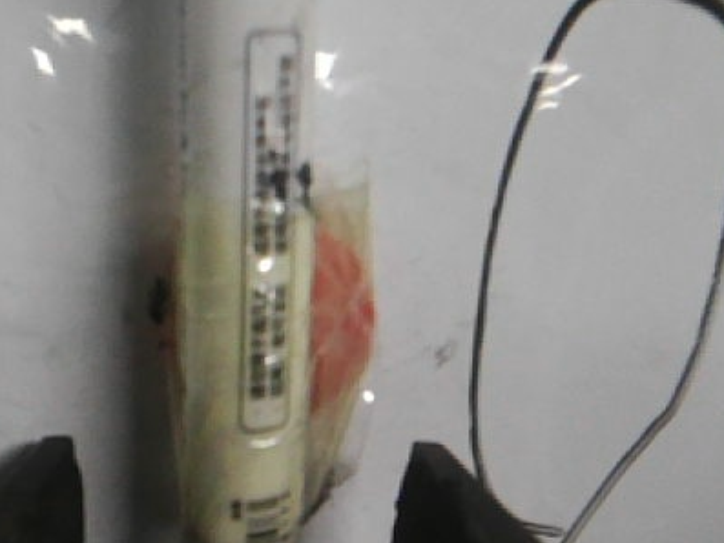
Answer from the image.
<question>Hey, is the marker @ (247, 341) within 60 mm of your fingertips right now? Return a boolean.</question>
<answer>true</answer>
